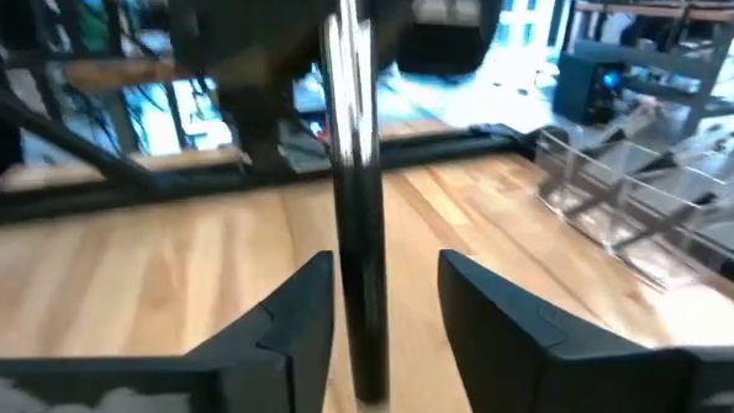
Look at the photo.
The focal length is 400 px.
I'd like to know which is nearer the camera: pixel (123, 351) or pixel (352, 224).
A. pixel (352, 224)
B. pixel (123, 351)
A. pixel (352, 224)
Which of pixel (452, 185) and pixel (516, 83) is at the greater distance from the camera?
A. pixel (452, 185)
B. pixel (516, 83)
B. pixel (516, 83)
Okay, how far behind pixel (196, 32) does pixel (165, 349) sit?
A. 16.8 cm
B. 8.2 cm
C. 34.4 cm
A. 16.8 cm
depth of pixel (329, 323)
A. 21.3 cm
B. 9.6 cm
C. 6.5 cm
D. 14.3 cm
B. 9.6 cm
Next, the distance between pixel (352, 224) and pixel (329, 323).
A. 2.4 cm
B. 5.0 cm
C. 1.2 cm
A. 2.4 cm
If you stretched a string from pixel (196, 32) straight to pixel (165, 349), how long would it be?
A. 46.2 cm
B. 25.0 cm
B. 25.0 cm
